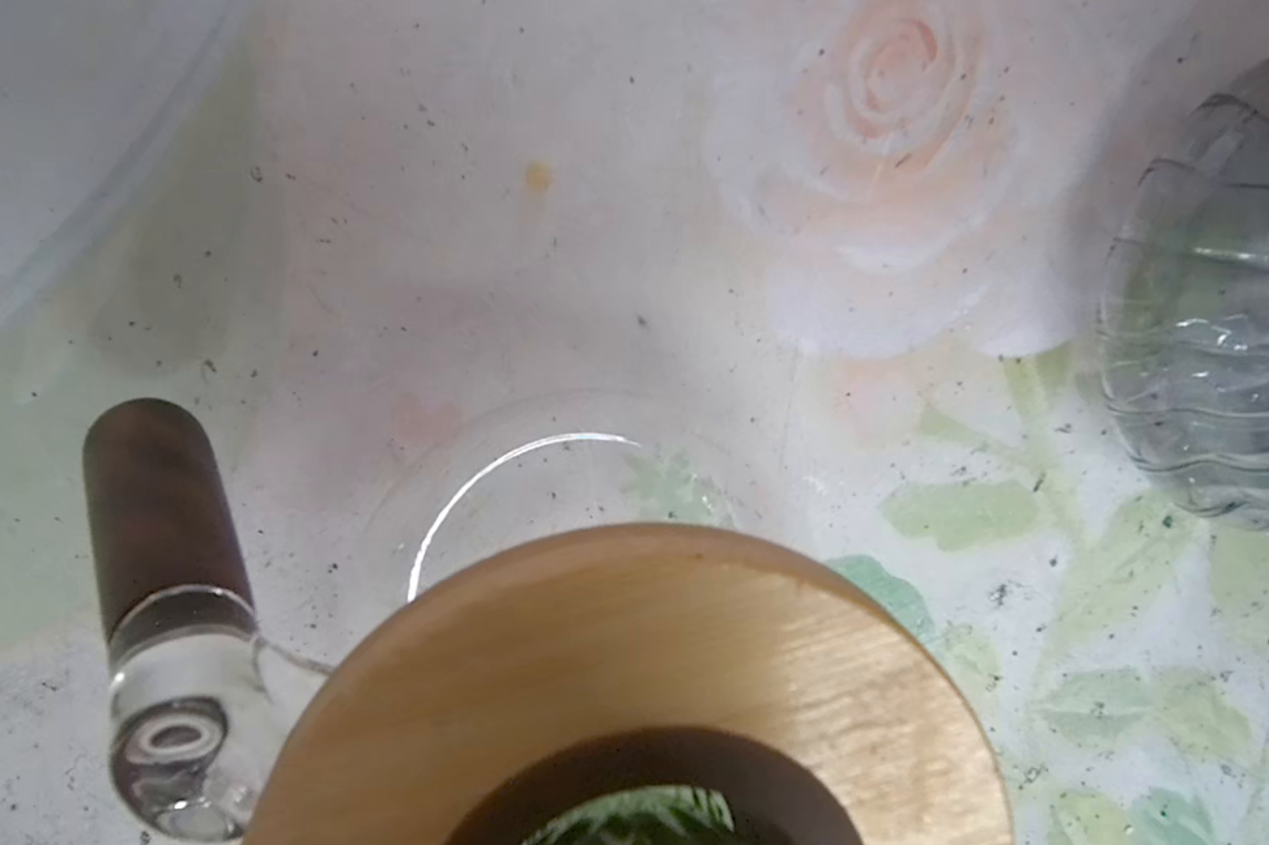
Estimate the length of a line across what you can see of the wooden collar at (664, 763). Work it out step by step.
Actual size ~ 8.6 cm
Edges: (252, 821), (977, 720)
Size in the image = sqrt((977 - 252)**2 + (821 - 720)**2) = 732 px
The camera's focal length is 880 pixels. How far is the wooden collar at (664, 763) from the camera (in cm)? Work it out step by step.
Distance from the camera = focal length * actual size / size in the image = 880 * 8.6 / 732 = 10.3 cm
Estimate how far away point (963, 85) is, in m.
0.21
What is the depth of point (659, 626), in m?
0.10
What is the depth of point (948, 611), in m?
0.25
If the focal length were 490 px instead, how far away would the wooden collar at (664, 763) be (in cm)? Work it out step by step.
Distance from the camera = focal length * actual size / size in the image = 490 * 8.6 / 732 = 5.8 cm
